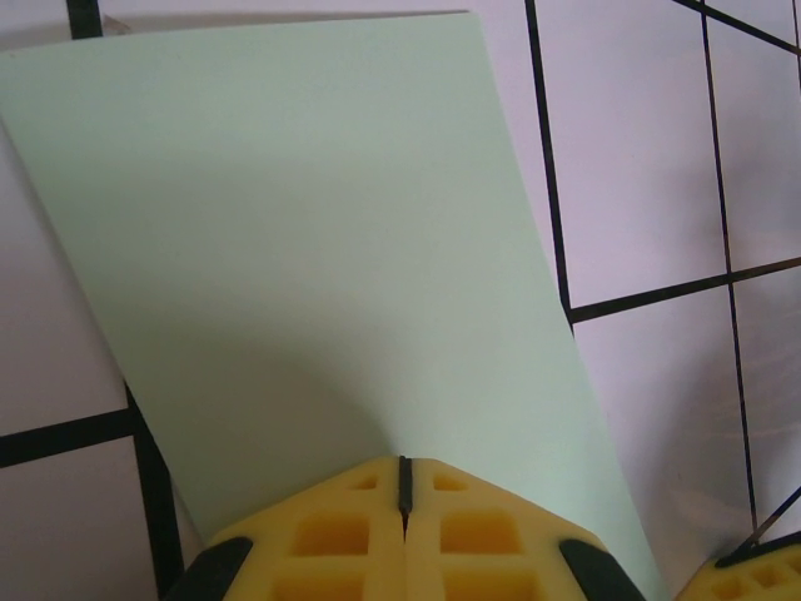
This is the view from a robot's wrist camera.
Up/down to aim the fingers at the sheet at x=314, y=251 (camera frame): up
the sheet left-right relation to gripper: left
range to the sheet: 9 cm
